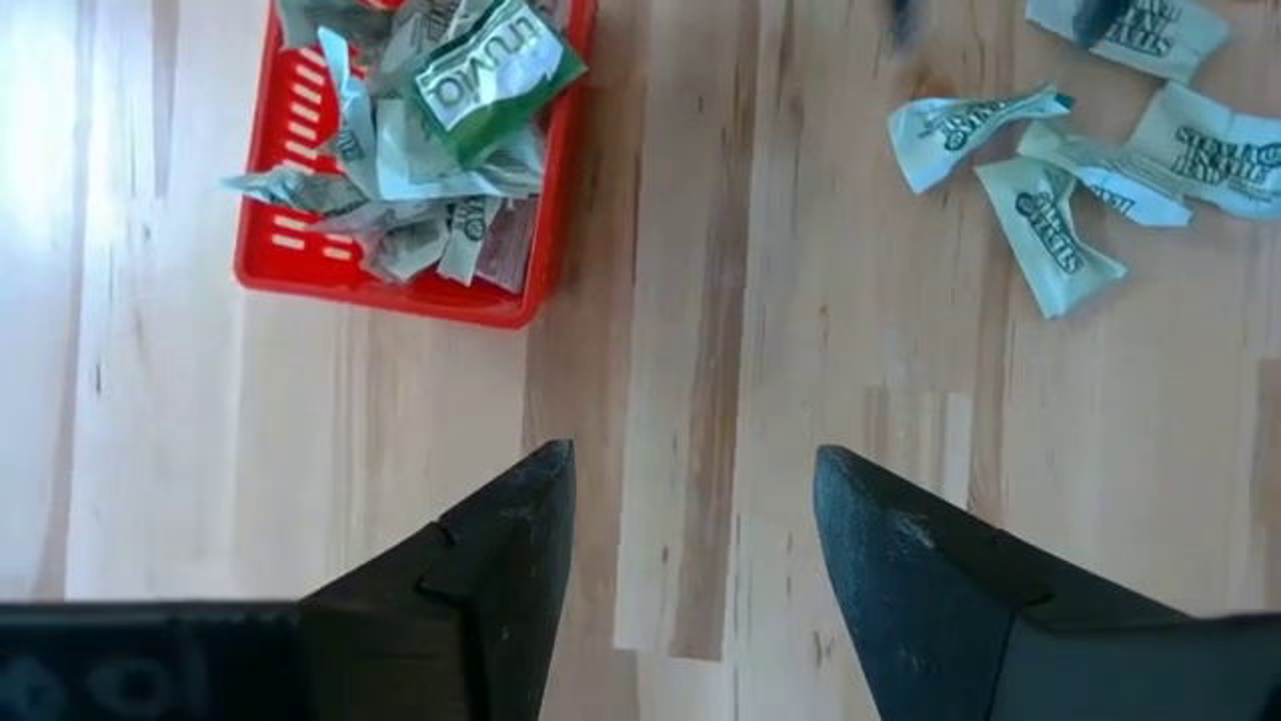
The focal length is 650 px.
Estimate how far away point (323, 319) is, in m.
0.29
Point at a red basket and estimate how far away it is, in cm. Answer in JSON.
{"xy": [291, 261], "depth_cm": 24.1}
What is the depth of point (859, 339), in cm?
24.9
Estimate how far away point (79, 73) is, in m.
0.31
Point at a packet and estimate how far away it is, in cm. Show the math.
Pixel: (1069, 271)
Edges: (1018, 159), (1087, 297)
Size in the image = sqrt((1087 - 1018)**2 + (297 - 159)**2) = 154 px
True size ~ 5.6 cm
Depth = focal length * true size / size in the image = 650 * 5.6 / 154 = 23.6 cm
